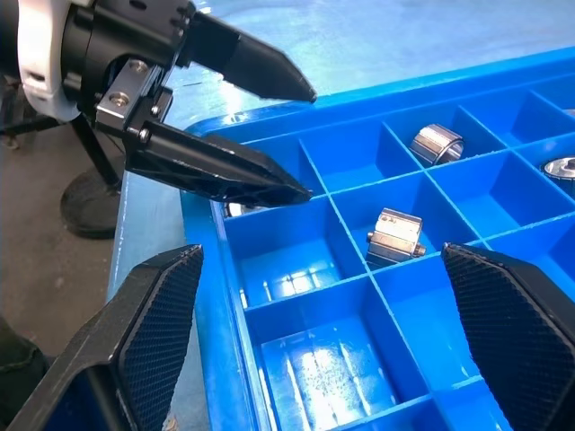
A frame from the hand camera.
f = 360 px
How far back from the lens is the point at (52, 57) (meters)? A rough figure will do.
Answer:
approximately 0.12 meters
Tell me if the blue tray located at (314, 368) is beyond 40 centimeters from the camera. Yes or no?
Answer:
no
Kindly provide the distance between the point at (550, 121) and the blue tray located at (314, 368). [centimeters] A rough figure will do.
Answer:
approximately 23 centimeters
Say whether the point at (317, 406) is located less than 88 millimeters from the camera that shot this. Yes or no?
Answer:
no
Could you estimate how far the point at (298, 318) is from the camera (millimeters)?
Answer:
approximately 168 millimeters
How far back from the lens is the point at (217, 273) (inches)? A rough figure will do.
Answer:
approximately 6 inches
